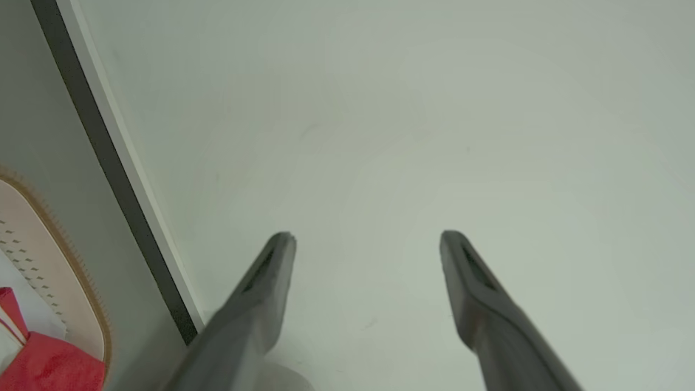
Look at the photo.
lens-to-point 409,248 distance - 0.651 metres
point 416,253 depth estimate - 0.653 metres
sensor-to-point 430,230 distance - 0.627 metres
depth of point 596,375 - 0.751 metres
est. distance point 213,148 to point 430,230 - 0.392 metres
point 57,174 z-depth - 0.552 metres
